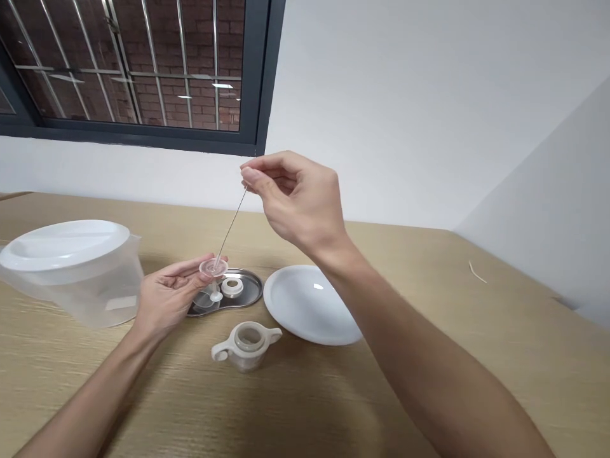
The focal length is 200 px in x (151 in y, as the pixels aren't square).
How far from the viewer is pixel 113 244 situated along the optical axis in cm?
20.5

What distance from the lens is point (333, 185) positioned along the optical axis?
16.2 centimetres

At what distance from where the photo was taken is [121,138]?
1.970 ft

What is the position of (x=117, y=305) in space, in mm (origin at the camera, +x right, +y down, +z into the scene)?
(-354, 195, 303)

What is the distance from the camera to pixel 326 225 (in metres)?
0.163

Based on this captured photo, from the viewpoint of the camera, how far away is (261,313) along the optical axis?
0.375 meters

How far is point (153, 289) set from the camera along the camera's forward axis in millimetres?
200

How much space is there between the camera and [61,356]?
217mm

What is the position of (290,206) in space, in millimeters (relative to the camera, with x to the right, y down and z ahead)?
(-13, -24, 160)

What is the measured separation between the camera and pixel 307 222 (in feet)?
0.525

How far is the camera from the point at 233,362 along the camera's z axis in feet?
0.913

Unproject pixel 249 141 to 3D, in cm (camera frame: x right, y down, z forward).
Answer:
(-19.4, -40.9, 66.8)
